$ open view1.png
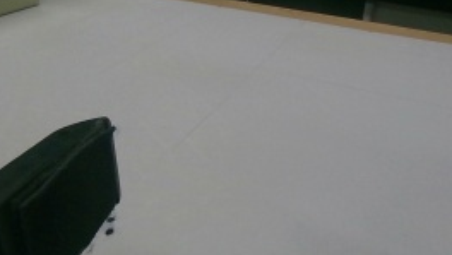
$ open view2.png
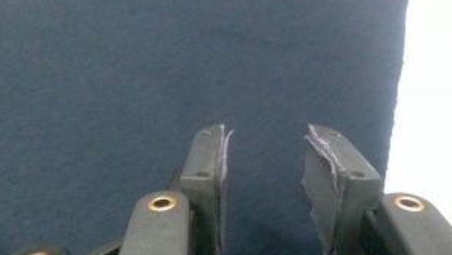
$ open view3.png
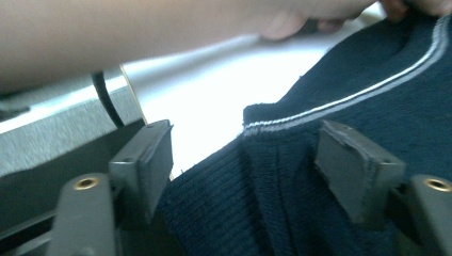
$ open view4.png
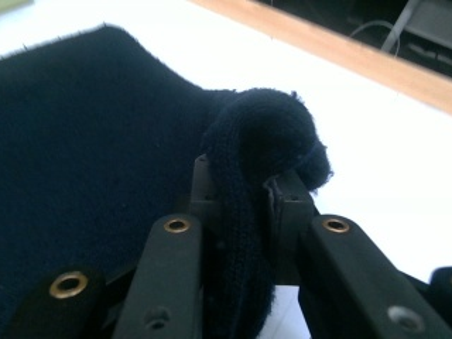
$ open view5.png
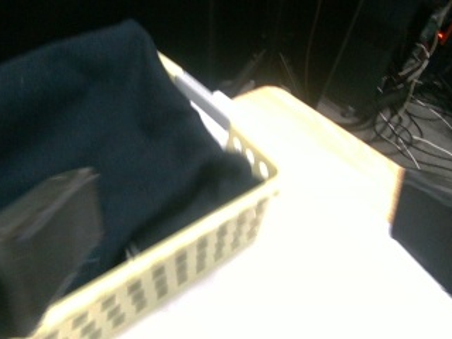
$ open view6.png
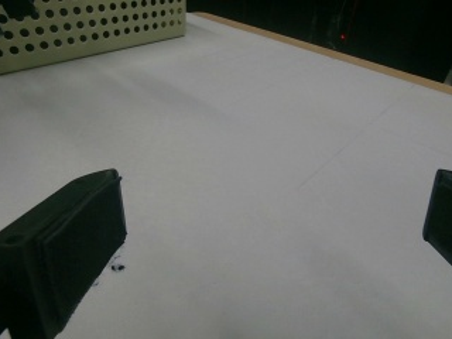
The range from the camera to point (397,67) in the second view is 19 cm.
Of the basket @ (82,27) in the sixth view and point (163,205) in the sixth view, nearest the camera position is point (163,205) in the sixth view.
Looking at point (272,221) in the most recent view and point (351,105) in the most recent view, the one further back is point (351,105) in the most recent view.
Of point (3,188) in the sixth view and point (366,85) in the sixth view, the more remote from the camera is point (366,85) in the sixth view.
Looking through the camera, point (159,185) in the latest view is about 21 cm away.
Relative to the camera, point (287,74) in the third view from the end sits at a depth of 26 cm.
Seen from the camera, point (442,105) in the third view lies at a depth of 13 cm.
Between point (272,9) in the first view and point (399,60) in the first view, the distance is 23 cm.
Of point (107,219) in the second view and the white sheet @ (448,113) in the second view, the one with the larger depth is the white sheet @ (448,113) in the second view.
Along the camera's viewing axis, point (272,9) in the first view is 53 cm out.
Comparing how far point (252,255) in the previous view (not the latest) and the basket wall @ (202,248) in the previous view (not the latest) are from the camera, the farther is point (252,255) in the previous view (not the latest).
